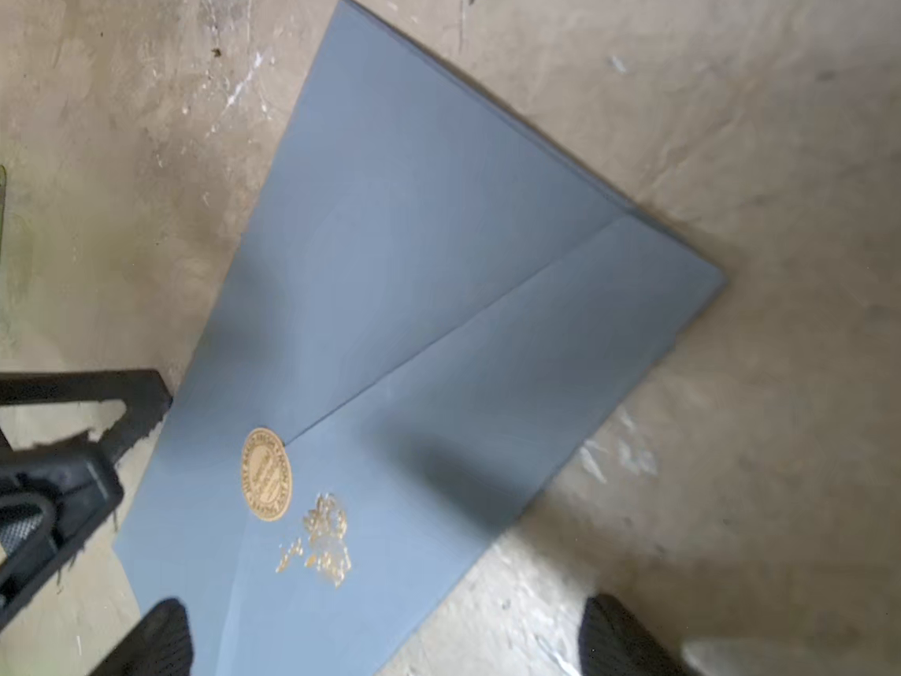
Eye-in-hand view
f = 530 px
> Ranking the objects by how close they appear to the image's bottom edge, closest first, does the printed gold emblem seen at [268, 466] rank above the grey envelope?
yes
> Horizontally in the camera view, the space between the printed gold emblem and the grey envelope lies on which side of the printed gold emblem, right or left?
right
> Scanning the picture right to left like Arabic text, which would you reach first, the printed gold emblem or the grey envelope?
the grey envelope
